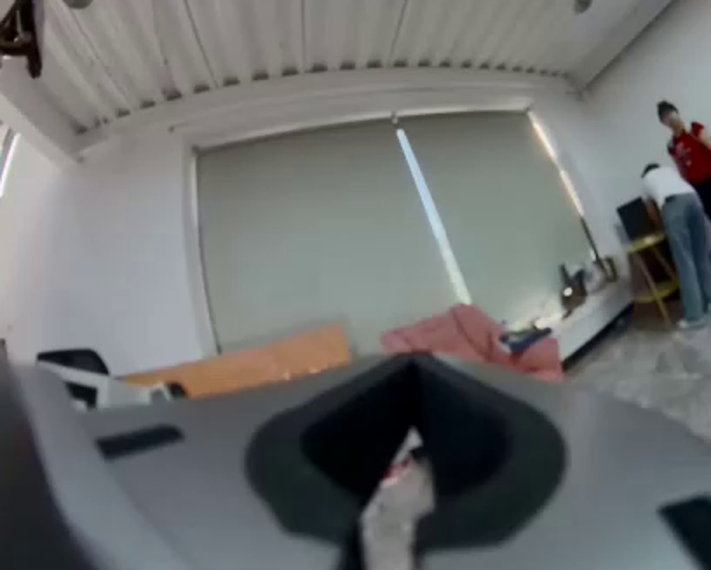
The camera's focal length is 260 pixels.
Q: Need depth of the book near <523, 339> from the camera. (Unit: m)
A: approx. 1.14m
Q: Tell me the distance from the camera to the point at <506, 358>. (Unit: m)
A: approx. 1.19m
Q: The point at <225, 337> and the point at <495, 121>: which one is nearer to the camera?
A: the point at <225, 337>
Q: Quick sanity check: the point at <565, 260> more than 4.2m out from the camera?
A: nope
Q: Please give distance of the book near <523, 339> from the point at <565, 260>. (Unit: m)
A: approx. 1.41m
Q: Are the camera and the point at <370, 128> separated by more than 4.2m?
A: nope
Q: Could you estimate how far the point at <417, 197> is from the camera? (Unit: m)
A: approx. 1.91m
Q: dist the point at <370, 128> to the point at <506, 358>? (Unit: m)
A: approx. 1.97m
